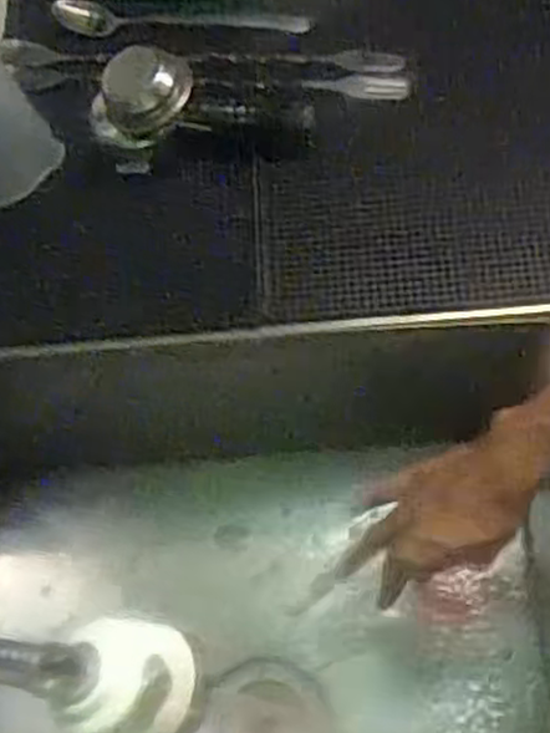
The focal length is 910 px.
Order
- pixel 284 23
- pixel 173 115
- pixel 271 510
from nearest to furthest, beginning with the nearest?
pixel 173 115
pixel 284 23
pixel 271 510

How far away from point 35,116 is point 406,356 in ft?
1.229

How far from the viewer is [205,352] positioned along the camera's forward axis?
0.852 metres

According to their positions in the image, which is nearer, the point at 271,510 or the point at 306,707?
the point at 306,707

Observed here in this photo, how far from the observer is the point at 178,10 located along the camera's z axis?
30.32 inches

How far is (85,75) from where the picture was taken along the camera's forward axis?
0.754 metres

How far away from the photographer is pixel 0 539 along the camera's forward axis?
0.867 meters

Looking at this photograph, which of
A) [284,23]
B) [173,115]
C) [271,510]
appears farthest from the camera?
[271,510]

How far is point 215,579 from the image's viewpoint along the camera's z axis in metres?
0.838

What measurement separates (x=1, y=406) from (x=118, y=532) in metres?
0.161

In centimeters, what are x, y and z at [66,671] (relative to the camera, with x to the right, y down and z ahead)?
(-7.3, 10.9, 33.1)

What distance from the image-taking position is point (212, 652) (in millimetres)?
814

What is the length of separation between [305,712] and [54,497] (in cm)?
30.4

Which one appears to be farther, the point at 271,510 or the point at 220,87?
the point at 271,510

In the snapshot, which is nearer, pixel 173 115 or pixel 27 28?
pixel 173 115

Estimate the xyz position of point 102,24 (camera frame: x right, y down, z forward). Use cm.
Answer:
(-13.5, -27.3, 76.9)

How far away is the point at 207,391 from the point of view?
0.867 meters

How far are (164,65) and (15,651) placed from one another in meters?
0.475

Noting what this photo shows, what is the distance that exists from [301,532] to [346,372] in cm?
15.6

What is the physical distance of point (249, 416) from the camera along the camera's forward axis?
0.883m

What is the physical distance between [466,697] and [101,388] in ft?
1.405

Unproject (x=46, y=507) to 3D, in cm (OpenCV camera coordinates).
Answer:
(-20.9, 13.2, 87.4)

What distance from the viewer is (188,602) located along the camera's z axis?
83.2 cm
